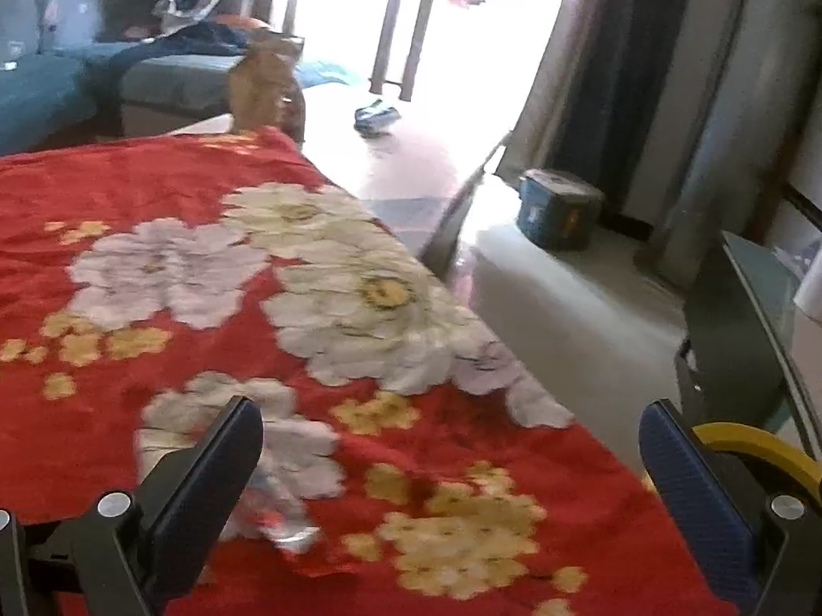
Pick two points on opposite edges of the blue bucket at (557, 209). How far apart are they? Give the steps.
Actual size ≈ 31.5 cm
Edges: (520, 204), (597, 221)
Size in the image = sqrt((597 - 520)^2 + (221 - 204)^2) = 79 px
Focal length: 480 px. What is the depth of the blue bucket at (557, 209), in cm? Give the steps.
Depth = focal length * actual size / size in the image = 480 * 31.5 / 79 = 191.4 cm
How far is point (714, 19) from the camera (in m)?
1.578
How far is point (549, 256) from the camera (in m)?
1.822
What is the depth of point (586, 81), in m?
1.838
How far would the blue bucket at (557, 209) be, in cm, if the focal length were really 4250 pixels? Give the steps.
Depth = focal length * actual size / size in the image = 4250 * 31.5 / 79 = 1694.6 cm
